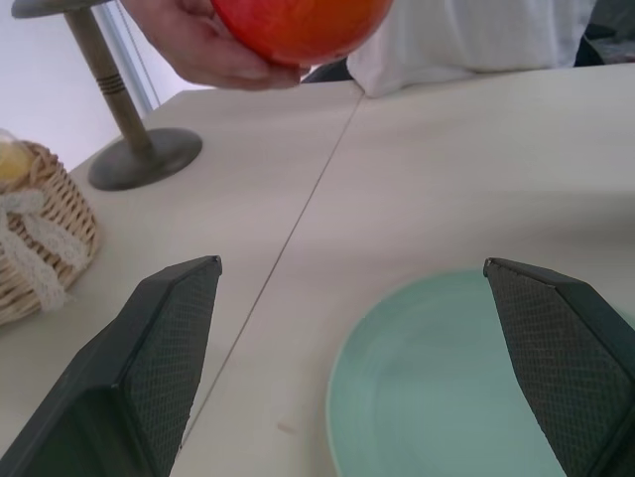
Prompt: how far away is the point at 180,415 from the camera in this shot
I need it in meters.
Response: About 0.075 meters.

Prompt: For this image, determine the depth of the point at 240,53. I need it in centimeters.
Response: About 18.2 centimeters.

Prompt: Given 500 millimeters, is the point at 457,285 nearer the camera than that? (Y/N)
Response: Y.

